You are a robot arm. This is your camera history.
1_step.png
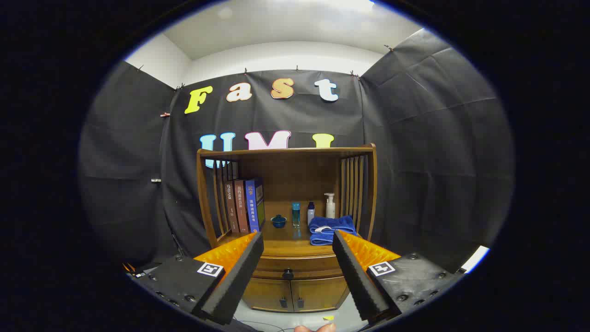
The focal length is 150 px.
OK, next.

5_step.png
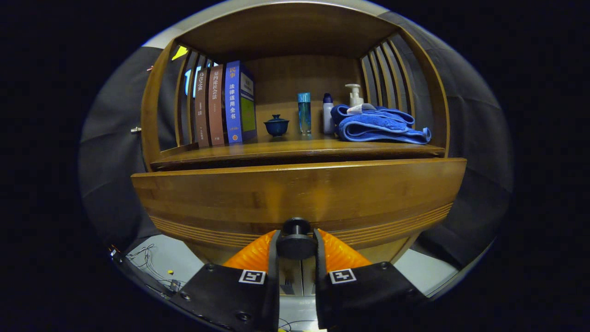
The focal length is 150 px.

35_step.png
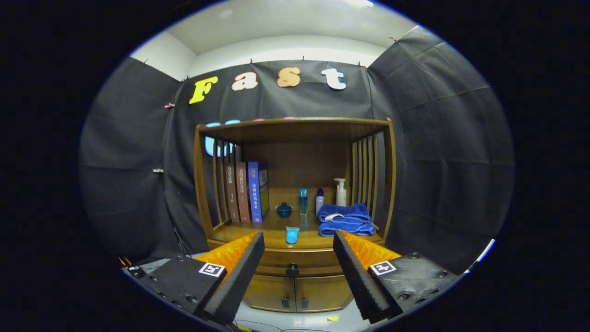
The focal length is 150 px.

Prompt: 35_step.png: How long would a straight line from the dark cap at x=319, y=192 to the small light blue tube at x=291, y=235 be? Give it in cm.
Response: 25.6 centimetres

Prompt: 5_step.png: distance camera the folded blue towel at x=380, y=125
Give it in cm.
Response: 21.2 centimetres

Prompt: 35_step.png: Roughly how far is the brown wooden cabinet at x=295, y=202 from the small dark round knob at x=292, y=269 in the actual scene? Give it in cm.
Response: 38.4 centimetres

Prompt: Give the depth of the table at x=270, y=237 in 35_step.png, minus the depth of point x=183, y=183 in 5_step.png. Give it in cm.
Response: 29.1 centimetres

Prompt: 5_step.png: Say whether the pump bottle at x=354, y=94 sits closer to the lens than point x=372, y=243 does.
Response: No

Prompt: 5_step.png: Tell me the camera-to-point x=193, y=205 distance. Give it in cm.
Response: 14.0 centimetres

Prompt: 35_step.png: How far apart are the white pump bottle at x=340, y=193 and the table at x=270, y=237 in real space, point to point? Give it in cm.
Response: 34.7 centimetres

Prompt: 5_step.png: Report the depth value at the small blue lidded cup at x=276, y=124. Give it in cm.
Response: 37.9 centimetres

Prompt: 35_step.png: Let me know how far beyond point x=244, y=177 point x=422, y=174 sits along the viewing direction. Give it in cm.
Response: 14.0 centimetres

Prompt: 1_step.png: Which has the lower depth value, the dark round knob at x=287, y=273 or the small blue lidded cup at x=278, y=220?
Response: The dark round knob

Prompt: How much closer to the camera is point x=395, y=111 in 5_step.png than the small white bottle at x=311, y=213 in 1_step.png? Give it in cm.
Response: 43.3 centimetres

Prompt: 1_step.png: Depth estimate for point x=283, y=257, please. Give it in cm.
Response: 41.4 centimetres

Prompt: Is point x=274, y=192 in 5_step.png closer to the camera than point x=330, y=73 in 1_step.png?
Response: Yes

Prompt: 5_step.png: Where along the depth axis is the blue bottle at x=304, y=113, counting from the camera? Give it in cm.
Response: 39.1 centimetres

